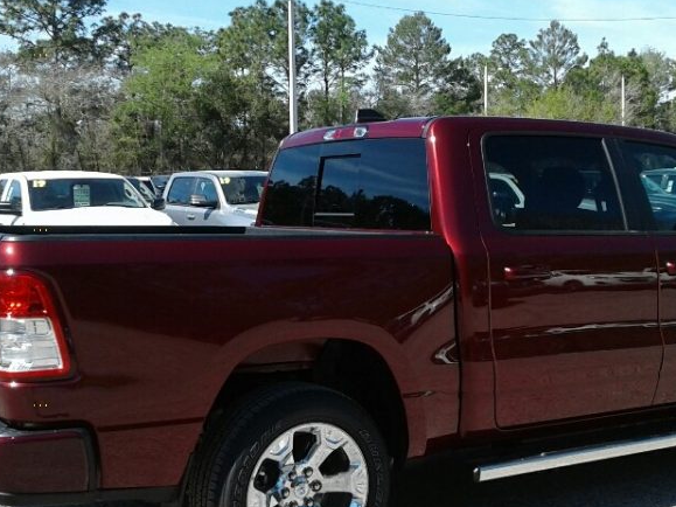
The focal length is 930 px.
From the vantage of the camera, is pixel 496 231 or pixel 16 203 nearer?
pixel 496 231

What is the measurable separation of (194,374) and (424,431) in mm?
1082

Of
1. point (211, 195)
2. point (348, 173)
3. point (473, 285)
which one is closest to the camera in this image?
point (473, 285)

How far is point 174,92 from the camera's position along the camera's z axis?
5431cm

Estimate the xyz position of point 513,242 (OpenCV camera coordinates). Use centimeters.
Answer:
(79, -5, 418)

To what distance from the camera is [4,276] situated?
3188 millimetres

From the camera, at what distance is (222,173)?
54.6ft

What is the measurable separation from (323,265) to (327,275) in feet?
0.13

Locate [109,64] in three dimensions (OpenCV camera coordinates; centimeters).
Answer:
(-1484, -1225, 6066)

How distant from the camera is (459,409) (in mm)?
4029

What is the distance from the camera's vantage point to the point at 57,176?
1361cm

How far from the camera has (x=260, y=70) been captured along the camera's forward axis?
67418 mm

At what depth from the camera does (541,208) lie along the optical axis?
4.38m

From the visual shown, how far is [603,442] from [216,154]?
5216 cm

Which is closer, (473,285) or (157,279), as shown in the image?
(157,279)

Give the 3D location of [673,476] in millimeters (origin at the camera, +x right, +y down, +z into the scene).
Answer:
(1890, 1254, 5223)

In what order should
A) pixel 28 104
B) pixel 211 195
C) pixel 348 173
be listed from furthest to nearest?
1. pixel 28 104
2. pixel 211 195
3. pixel 348 173

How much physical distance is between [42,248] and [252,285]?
0.77 meters

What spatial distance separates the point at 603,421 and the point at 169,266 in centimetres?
238

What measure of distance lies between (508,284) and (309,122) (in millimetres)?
61037

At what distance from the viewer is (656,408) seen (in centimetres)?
472

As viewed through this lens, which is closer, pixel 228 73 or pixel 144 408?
pixel 144 408

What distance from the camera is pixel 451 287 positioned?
3976mm
